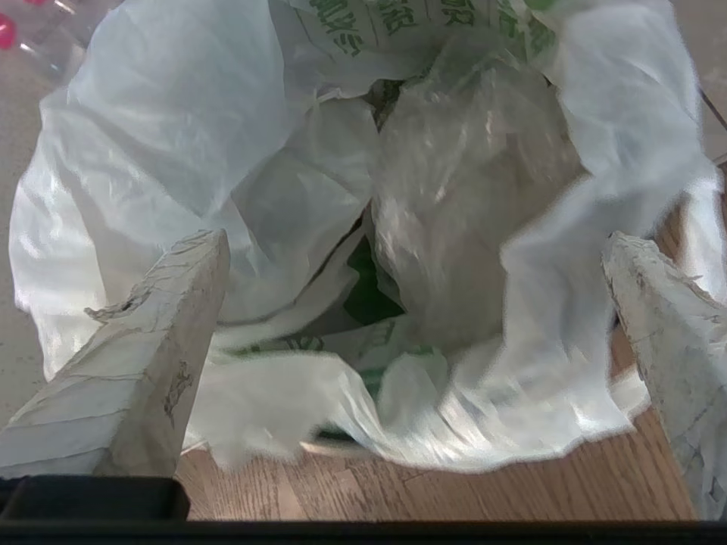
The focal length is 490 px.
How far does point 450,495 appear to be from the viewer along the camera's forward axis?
456mm

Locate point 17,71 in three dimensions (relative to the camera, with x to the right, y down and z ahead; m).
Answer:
(-0.351, -0.204, 0.501)

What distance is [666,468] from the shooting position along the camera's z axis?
1.219ft

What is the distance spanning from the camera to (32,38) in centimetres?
48.2

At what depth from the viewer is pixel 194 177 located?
0.17m

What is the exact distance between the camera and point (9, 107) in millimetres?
475

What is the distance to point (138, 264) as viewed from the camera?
6.31 inches

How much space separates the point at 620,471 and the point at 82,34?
0.62 m

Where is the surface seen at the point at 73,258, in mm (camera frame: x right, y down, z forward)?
(-91, -4, 155)

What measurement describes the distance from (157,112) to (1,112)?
42.3cm

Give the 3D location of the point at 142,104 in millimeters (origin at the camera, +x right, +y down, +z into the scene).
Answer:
(-70, -53, 156)

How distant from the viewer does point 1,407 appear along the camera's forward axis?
349mm

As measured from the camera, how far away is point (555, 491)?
1.345ft

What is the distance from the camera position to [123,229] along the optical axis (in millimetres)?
157

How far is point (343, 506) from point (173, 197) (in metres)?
0.45
